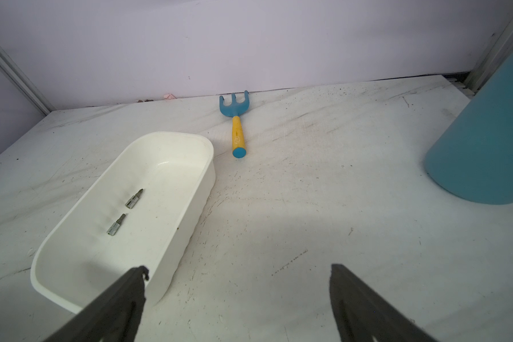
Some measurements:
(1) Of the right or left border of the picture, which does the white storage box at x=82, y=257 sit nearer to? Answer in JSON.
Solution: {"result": "left"}
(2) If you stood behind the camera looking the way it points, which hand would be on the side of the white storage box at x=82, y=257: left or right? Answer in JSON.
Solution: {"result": "left"}
